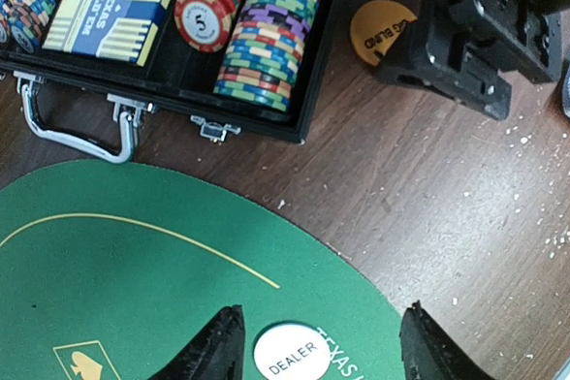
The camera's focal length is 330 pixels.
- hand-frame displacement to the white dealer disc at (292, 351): 1.9 centimeters left, 9.9 centimeters down and 4.8 centimeters forward.
